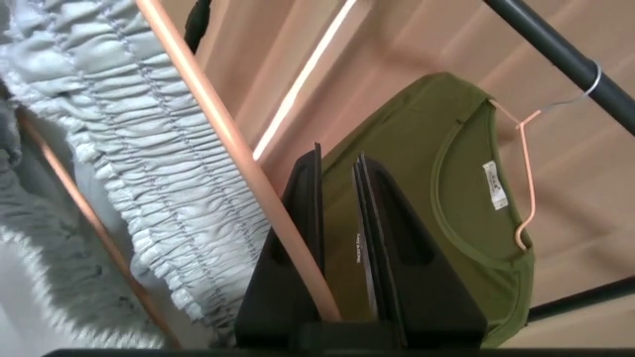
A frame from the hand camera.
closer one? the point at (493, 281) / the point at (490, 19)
The point at (493, 281)
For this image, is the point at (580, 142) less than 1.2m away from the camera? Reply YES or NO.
YES
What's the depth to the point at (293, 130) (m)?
About 0.762m
